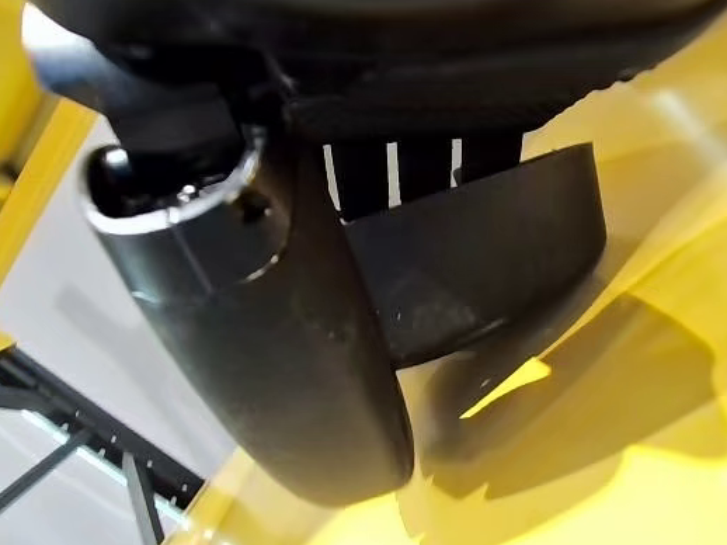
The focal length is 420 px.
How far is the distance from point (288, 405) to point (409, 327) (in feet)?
0.100

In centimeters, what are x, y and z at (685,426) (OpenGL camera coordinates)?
(5.5, -2.6, -6.8)

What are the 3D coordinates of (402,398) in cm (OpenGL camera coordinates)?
(0.7, -2.4, -8.0)

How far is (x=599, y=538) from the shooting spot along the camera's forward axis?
6.7cm

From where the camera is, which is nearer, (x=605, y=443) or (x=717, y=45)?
(x=605, y=443)

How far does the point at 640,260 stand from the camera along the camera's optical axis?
0.106 meters

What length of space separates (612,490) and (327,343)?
0.058m

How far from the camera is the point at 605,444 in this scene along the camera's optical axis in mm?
79

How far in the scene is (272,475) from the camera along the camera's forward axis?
0.082 m

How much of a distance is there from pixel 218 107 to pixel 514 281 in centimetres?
6.8

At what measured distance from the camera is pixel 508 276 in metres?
0.092

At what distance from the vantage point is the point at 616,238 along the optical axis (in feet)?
0.395

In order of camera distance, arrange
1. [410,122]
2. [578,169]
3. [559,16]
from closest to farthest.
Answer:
[559,16]
[410,122]
[578,169]

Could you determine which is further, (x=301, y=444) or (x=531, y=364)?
(x=531, y=364)

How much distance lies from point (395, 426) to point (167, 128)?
2.32 inches

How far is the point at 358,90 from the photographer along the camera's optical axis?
5.5 centimetres

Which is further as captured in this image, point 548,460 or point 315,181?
point 548,460

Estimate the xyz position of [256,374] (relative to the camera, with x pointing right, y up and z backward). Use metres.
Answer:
(-0.016, -0.015, -0.064)

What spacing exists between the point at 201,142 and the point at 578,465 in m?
0.087

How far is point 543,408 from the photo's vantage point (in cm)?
9.8

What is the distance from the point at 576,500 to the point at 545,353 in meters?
0.040

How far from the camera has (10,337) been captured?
1.879ft

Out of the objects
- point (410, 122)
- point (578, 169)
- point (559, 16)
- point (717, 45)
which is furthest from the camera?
point (717, 45)
